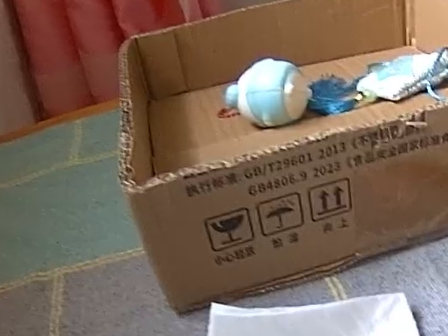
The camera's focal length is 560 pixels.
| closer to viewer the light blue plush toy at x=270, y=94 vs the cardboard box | The cardboard box |
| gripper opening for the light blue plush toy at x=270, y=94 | 1.8 inches |
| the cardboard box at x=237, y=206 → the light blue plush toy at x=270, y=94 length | 5.3 inches |
